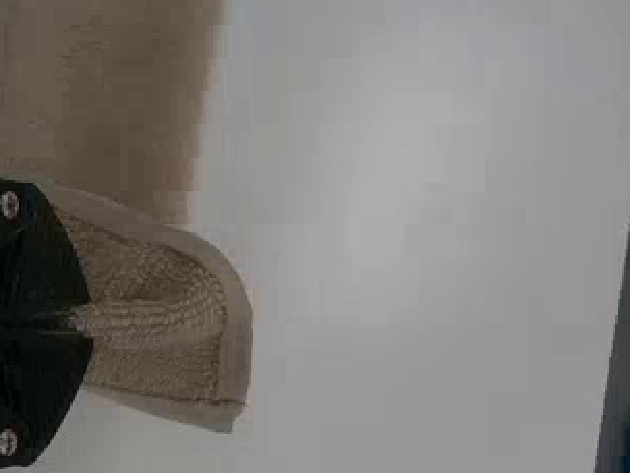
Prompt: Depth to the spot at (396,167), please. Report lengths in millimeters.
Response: 472

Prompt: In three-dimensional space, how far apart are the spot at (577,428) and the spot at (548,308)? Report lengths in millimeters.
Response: 87

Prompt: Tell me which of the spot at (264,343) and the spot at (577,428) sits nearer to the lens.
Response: spot at (264,343)

